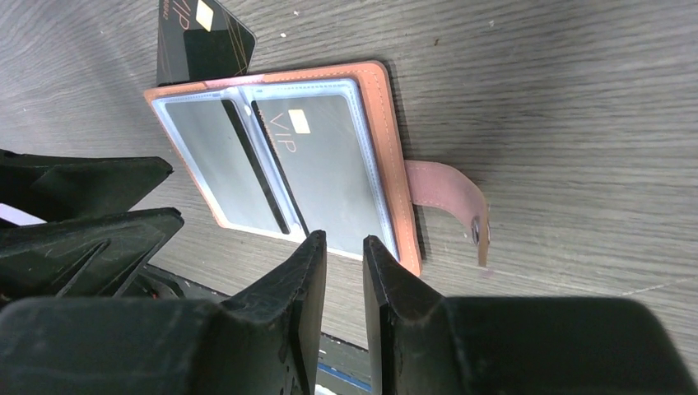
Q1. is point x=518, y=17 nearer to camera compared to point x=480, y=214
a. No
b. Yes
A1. b

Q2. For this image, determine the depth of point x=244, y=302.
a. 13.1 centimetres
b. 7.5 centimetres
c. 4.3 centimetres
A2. b

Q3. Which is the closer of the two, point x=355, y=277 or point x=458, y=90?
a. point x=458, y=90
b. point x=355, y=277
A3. a

